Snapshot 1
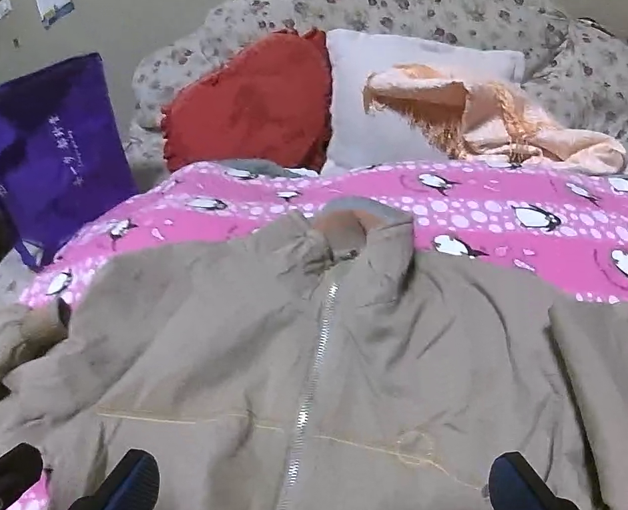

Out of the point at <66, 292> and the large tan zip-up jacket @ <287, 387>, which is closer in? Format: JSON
{"estimate": "large tan zip-up jacket @ <287, 387>"}
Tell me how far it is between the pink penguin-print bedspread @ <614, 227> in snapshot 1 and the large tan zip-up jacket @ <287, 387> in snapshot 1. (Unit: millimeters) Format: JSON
{"estimate_mm": 384}
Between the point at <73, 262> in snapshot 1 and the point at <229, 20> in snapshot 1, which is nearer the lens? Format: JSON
{"estimate": "point at <73, 262> in snapshot 1"}
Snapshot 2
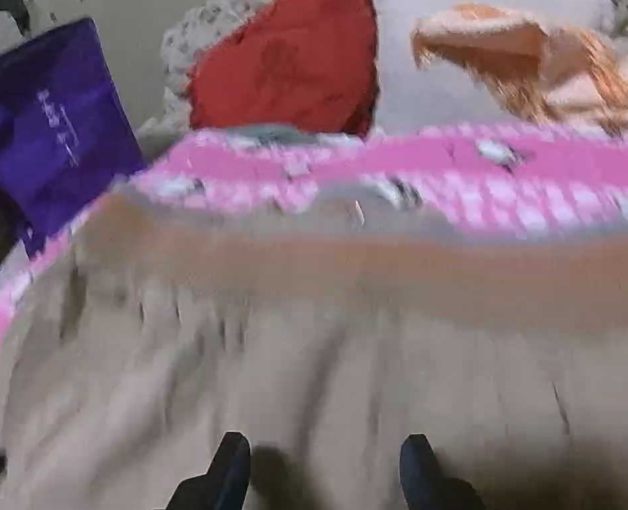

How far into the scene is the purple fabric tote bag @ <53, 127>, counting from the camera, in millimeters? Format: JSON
{"estimate_mm": 523}
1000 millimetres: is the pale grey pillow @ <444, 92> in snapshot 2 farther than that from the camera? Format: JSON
{"estimate": false}
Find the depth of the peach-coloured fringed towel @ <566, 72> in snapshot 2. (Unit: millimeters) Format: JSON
{"estimate_mm": 406}
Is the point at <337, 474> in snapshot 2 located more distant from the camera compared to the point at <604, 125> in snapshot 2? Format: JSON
{"estimate": false}
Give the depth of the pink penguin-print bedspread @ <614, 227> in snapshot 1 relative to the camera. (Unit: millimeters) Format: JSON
{"estimate_mm": 365}
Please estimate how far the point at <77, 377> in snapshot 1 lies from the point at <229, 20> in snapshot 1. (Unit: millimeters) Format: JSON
{"estimate_mm": 903}
